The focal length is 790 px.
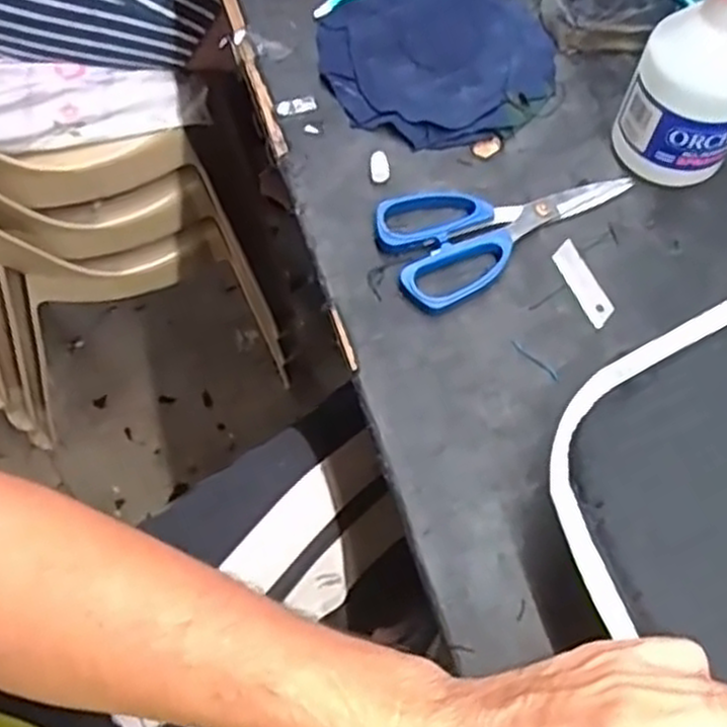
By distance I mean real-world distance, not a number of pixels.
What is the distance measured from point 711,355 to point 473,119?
25.2cm

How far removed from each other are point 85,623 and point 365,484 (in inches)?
9.15

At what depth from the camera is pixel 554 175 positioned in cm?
53.4

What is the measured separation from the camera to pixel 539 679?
0.313m

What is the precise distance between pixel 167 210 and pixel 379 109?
1.386 ft

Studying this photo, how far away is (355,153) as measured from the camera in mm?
538

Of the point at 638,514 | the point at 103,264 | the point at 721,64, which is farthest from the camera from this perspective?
the point at 103,264

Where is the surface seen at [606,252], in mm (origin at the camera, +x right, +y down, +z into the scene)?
(159, -73, 506)

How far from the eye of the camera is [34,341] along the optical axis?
3.548ft

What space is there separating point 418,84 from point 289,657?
40.2 centimetres

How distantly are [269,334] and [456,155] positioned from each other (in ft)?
2.257

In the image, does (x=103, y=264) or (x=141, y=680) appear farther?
(x=103, y=264)

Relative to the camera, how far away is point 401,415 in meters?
0.453

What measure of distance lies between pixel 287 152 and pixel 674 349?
28.9cm

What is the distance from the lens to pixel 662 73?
0.466 m

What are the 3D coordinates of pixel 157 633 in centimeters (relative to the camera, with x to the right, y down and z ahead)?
(-8.4, 11.0, 33.7)

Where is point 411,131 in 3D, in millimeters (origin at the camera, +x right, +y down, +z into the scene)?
(34, -161, 539)

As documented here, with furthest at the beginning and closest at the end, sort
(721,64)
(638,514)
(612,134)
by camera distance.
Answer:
(612,134) > (721,64) > (638,514)

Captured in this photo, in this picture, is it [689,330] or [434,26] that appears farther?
[434,26]

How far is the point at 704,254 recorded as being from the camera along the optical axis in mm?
507

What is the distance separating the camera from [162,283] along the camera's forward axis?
0.996 metres

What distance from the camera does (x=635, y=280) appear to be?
1.632ft

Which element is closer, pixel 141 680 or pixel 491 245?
pixel 141 680
